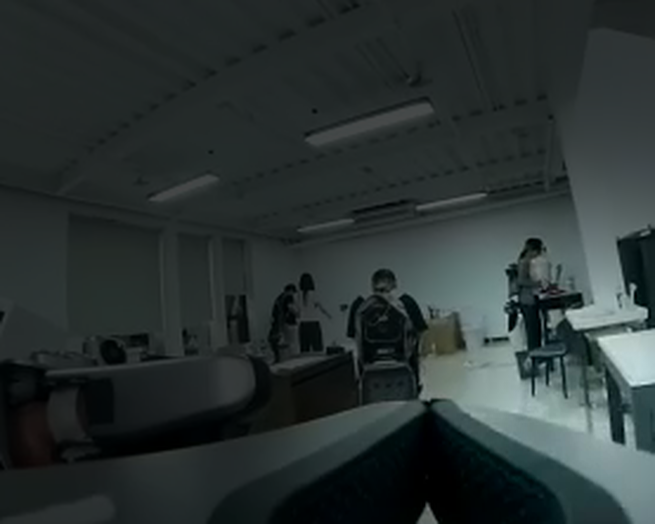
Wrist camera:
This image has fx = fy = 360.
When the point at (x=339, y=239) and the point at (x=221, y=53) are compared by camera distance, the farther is the point at (x=339, y=239).
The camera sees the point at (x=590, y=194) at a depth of 7.9 feet.
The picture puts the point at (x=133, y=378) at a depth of 0.5 feet.
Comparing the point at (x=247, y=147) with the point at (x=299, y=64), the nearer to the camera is the point at (x=299, y=64).
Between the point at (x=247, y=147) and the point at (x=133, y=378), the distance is 13.3 feet.
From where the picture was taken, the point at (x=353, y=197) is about 16.9 feet away.
